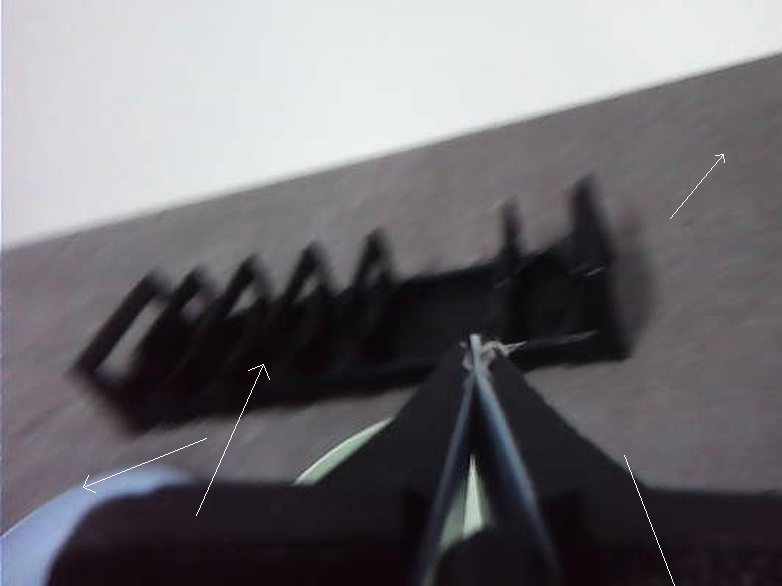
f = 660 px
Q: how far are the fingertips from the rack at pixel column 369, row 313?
Approximately 391 mm.
